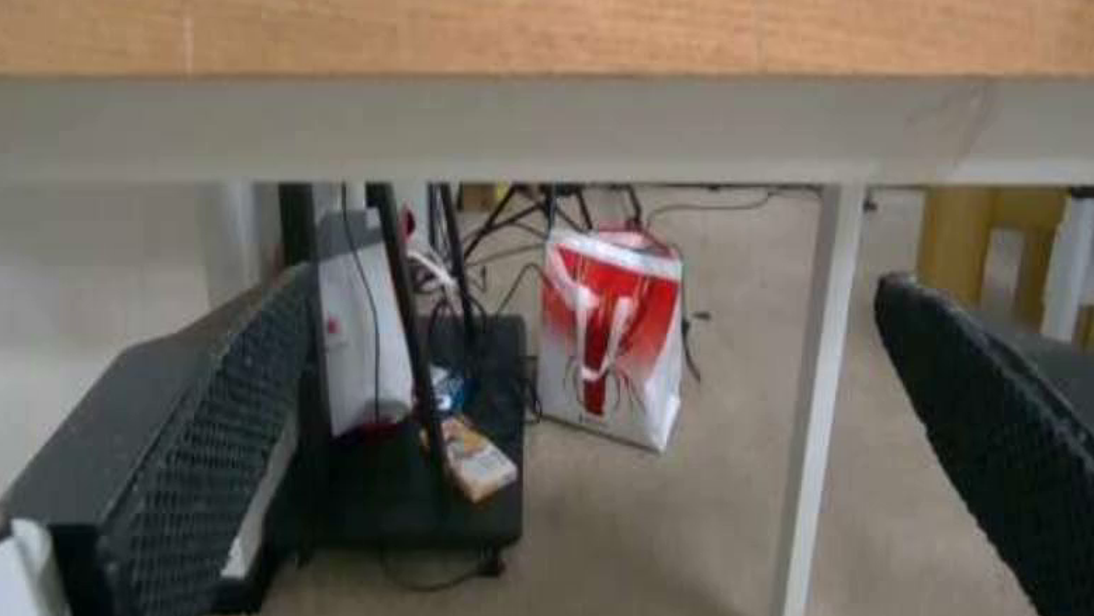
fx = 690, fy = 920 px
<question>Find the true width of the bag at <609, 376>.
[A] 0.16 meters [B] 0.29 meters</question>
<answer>B</answer>
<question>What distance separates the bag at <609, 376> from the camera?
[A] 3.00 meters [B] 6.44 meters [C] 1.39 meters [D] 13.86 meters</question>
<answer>C</answer>
